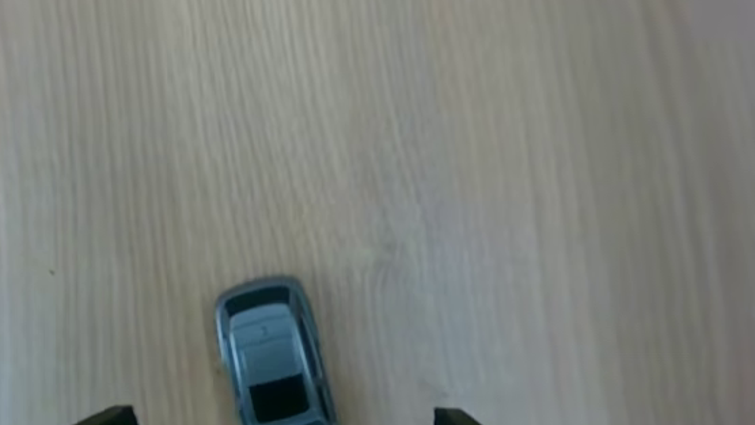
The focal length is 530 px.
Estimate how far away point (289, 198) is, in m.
0.160
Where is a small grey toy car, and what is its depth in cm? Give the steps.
Position in the image: (279, 399)
Edge pixels: (238, 412), (328, 390)
Size in the image = sqrt((328 - 238)^2 + (412 - 390)^2) = 93 px
Actual size ≈ 2.4 cm
Distance from the camera = focal length * actual size / size in the image = 530 * 2.4 / 93 = 13.7 cm
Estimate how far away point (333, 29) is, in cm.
16.5
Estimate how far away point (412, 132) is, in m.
0.166
